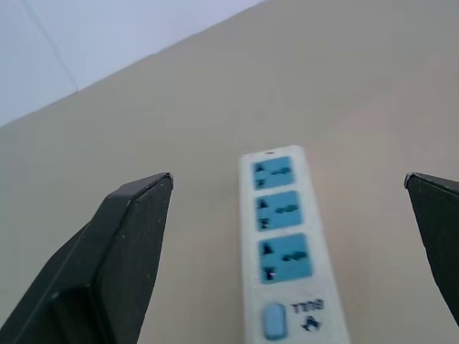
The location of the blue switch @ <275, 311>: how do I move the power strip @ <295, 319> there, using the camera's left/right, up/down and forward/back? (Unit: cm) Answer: Left by 1 centimeter, up by 0 centimeters, forward by 1 centimeter
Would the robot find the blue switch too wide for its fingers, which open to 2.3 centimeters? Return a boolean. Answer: False
